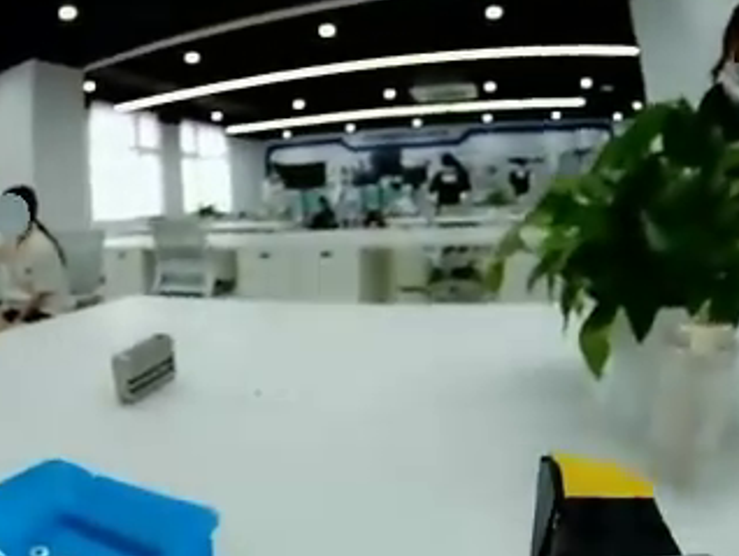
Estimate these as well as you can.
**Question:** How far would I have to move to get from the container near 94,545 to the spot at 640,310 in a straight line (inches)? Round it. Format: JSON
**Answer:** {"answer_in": 20}

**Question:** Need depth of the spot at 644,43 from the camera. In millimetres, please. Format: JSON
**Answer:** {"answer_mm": 2925}

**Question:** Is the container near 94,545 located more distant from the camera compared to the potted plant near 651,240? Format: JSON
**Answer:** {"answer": false}

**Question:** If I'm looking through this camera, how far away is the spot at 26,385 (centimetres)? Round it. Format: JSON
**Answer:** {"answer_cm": 59}

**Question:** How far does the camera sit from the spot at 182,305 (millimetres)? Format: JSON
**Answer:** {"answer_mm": 1173}

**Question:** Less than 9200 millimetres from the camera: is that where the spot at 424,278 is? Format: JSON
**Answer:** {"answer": true}

